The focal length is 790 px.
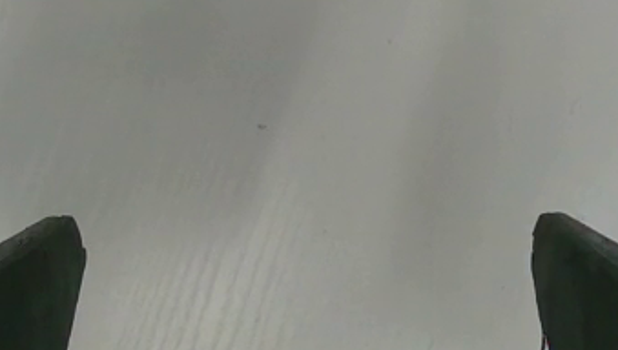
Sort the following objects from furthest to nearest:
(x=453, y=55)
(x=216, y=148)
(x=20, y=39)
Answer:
(x=453, y=55)
(x=216, y=148)
(x=20, y=39)

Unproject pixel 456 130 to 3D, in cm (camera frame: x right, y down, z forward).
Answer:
(4.7, -1.4, 25.0)

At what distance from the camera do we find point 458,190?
0.831ft

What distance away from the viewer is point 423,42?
242 millimetres

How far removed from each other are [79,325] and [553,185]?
0.516 ft

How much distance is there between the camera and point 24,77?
206 mm

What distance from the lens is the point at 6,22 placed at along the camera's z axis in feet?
0.666

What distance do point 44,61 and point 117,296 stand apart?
6.8 centimetres

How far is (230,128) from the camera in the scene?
8.92 inches

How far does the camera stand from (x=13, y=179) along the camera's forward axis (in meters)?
0.209

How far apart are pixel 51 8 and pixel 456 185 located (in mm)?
133

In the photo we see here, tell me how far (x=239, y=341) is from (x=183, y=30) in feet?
0.304

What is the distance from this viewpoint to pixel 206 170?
22.6 cm

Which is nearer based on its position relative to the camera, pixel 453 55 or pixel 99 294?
pixel 99 294

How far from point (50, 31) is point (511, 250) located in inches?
6.29

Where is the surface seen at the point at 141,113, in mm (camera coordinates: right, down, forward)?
(-46, -17, 218)

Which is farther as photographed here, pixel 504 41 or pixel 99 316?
pixel 504 41

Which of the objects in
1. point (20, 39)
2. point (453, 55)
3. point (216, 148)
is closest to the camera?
point (20, 39)

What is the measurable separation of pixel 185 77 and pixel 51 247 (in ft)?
0.322

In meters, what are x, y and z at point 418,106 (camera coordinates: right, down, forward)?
(0.034, -0.021, 0.245)

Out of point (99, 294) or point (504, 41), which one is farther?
point (504, 41)

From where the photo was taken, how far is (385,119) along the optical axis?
0.792 ft

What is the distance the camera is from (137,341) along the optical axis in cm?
22.7
